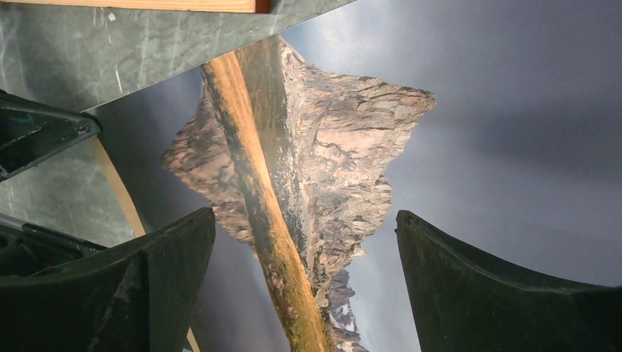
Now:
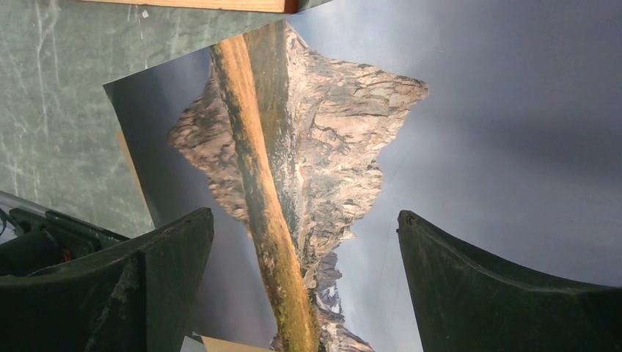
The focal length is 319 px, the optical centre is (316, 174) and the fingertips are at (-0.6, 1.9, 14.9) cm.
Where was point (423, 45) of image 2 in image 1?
[428, 53]
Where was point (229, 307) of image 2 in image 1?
[238, 329]
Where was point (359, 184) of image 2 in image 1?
[367, 200]
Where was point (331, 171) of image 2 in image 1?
[338, 188]
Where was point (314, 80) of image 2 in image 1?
[314, 96]
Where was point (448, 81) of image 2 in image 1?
[455, 90]
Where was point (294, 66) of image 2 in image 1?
[291, 82]
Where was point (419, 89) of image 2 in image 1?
[425, 99]
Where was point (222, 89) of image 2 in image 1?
[216, 109]
